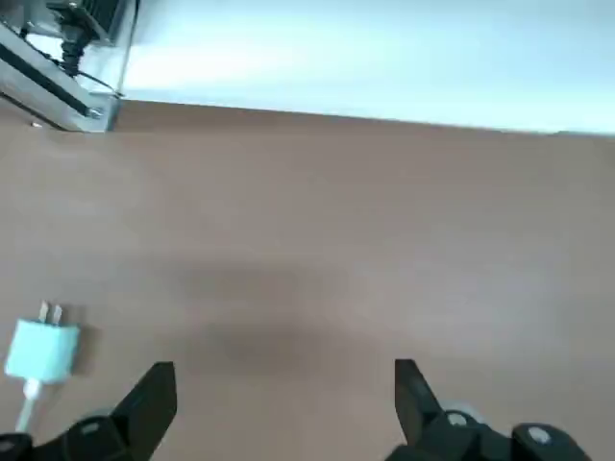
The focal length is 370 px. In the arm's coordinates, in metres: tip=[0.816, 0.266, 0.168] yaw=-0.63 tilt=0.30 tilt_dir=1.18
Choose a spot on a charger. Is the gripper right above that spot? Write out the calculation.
Charger: at (43, 346)
Going straight down, the gripper lands at: (313, 330)
Gap right in the image ≈ -0.220 m
Gap up in the image ≈ -0.011 m
Image right, in the arm's axes = (cos(yaw), sin(yaw)) = (cos(-0.63), sin(-0.63)) = (0.808, -0.589)
Image up, in the arm's axes = (-sin(yaw), cos(yaw)) = (0.589, 0.808)
Move = gap right × image right + gap up × image up = -0.220 × (0.808, -0.589) + (-0.011) × (0.589, 0.808) = (-0.184, 0.121) m
Target = tip + move = (0.816, 0.266) + (-0.184, 0.121) = (0.632, 0.387) m
Length of the move = √((-0.184)² + 0.121²) = 0.220 m
Lined up (within 0.02 m)? 0.220 ≥ 0.02, so no
